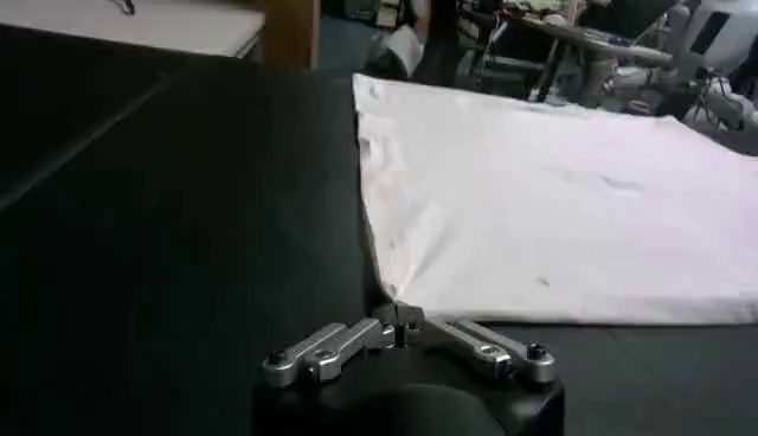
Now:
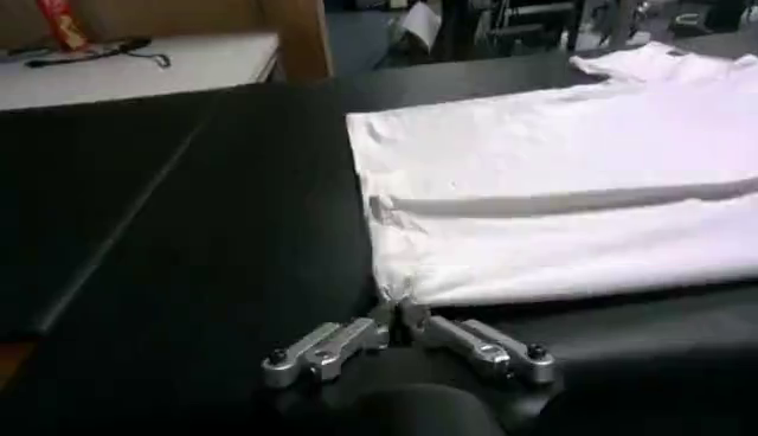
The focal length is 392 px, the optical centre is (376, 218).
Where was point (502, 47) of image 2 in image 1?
[484, 86]
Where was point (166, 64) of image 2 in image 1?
[129, 11]
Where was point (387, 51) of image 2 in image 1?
[367, 64]
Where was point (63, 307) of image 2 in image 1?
out of view
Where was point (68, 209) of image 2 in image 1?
out of view
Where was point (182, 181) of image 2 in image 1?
[118, 149]
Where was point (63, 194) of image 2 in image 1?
out of view
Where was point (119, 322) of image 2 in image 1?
out of view
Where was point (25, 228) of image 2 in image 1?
out of view
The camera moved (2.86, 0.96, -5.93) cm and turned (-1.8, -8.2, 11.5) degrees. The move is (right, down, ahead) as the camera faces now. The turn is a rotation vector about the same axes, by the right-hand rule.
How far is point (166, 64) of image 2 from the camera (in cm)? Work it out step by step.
Match in image 1: (129, 11)
Lens distortion: small
Corrected for the turn = (129, 11) rotated by (1.8, 8.2, -11.5) degrees = (164, 57)
Shift in y = 57 - 64 = -7 px, too small to triangulate
Depth ≈ 88.5 cm
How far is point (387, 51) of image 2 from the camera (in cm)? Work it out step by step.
Match in image 1: (367, 64)
Lens distortion: small
Corrected for the turn = (367, 64) rotated by (1.8, 8.2, -11.5) degrees = (391, 49)
Shift in x = 391 - 387 = 4 px, too small to triangulate
Depth ≈ 397.0 cm
